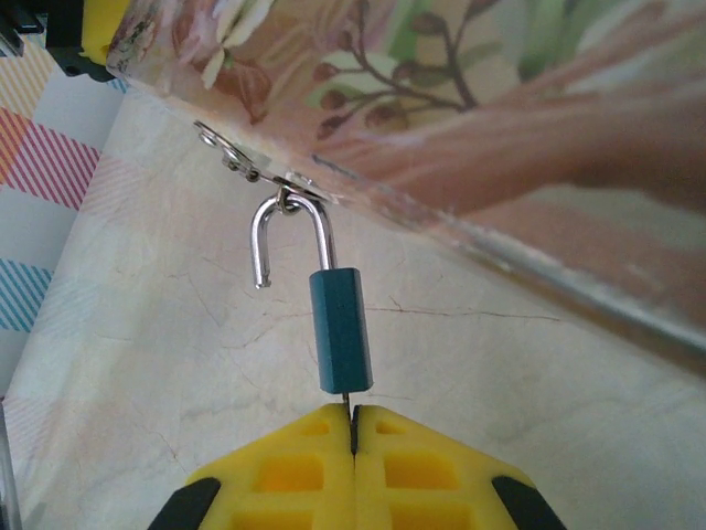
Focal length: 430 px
Query: How far away along the pointing direction is the padlock from the gripper fingertips, in centimeters? Digits only.
Result: 0.9
Query: How far sideways must you move the gripper to be aligned with the padlock, in centimeters? Digits only. Count right as positive.
Result: -0.4
Query: The padlock relative to the end effector axis, up/down, as seen from the wrist camera, in centimeters? Digits only. Positive means up.
Result: 2.8
